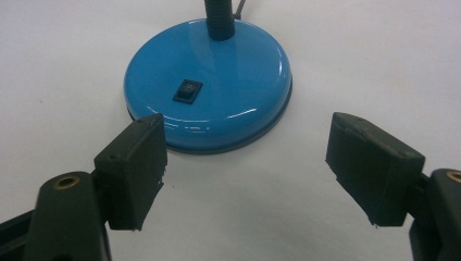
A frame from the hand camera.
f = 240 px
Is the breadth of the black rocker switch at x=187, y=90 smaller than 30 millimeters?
Yes
